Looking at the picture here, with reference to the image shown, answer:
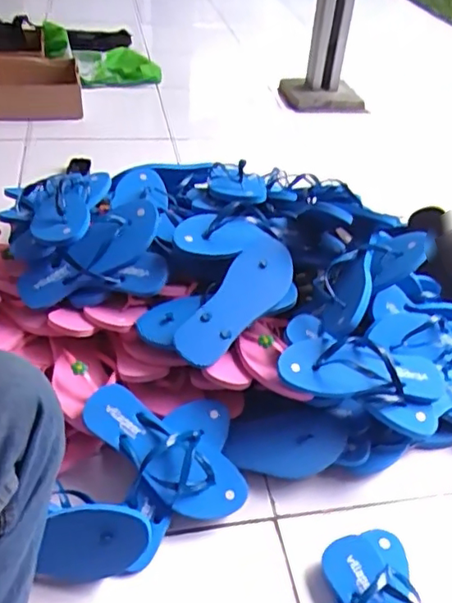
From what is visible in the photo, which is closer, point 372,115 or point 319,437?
point 319,437

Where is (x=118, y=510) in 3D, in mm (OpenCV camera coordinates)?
(-121, 236, 646)

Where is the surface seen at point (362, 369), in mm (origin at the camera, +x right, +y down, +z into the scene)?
(182, 91, 761)

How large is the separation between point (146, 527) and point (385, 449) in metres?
0.371

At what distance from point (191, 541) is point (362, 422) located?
29.3cm

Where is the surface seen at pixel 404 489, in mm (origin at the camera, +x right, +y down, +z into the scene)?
(267, 282, 852)

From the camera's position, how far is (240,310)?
83.4cm

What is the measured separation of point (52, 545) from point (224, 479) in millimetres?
226

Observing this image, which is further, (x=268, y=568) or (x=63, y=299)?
(x=63, y=299)

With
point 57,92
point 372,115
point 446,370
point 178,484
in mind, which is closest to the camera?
point 178,484

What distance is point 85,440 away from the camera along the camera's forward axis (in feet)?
2.644

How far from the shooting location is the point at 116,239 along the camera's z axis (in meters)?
0.848

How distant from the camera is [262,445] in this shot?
805 millimetres

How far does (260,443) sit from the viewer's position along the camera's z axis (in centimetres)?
80.7

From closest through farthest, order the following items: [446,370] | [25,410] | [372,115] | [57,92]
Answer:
[25,410] → [446,370] → [57,92] → [372,115]

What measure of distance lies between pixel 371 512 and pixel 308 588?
15.1 cm

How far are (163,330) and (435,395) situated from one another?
396 millimetres

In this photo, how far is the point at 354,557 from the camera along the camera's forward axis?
69.8cm

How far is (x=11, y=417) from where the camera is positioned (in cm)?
42.3

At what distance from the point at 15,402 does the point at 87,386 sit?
37.0cm

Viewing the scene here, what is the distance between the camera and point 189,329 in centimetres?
82.8

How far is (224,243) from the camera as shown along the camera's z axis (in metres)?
0.879
